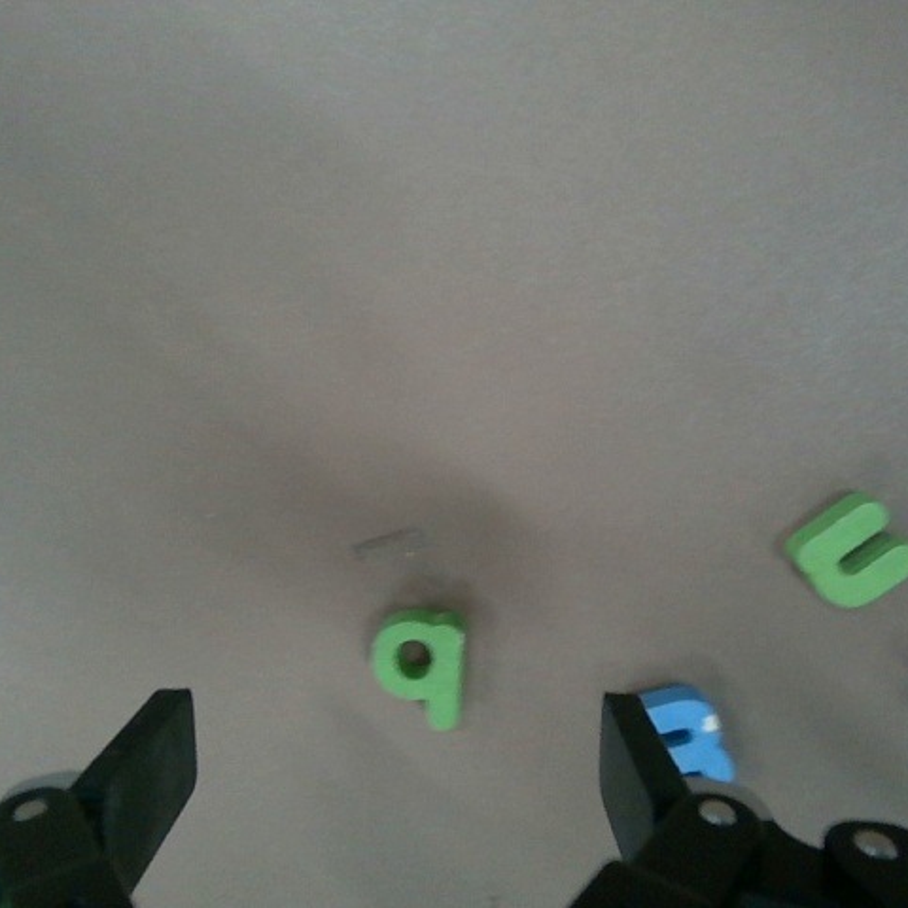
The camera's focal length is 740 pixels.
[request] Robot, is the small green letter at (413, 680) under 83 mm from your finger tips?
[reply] Yes
